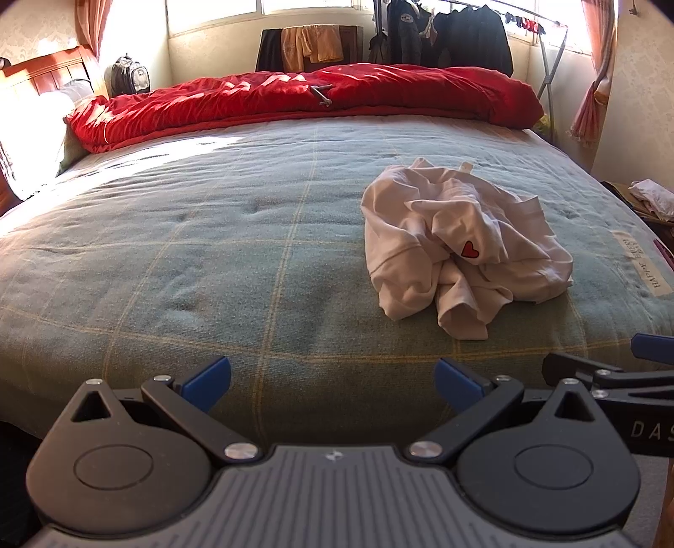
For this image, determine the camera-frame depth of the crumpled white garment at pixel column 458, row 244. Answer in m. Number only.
0.248
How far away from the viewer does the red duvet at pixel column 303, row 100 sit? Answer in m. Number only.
0.824
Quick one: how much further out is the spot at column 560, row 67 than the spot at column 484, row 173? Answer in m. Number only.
0.972
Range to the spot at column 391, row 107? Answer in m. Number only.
0.835
